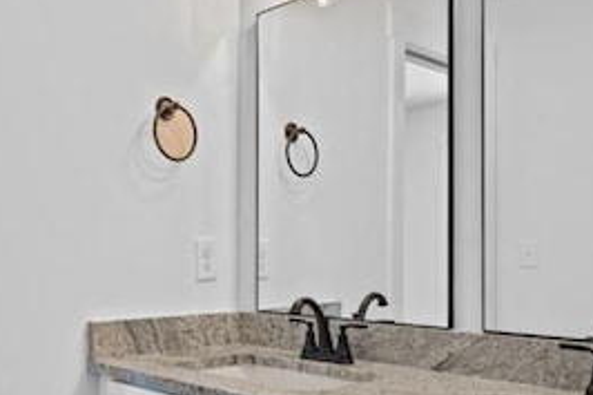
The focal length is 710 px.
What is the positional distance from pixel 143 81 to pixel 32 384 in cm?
88

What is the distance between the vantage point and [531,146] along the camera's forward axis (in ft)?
5.65

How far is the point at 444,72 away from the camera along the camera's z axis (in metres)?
1.86

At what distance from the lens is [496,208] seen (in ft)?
5.78

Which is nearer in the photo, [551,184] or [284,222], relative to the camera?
[551,184]

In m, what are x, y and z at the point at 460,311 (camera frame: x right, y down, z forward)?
(0.39, 0.28, 1.79)

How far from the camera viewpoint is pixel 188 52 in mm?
2118

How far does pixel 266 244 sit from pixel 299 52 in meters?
0.58

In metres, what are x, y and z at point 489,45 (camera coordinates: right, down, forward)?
(0.44, -0.35, 1.79)

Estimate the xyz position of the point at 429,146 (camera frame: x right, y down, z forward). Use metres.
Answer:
(0.32, -0.12, 1.88)

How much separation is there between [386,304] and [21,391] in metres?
0.97

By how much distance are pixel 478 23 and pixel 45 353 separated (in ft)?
4.34

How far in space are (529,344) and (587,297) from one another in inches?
6.2

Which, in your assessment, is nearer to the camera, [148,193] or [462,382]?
[462,382]

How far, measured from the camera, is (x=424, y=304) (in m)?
1.85

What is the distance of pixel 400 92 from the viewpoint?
6.41 feet

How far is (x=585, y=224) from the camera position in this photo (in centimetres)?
165

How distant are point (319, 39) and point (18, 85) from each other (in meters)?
0.88

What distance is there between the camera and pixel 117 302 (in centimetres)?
186

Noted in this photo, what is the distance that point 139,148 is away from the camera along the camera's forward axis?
1.95 metres

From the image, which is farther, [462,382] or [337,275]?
[337,275]
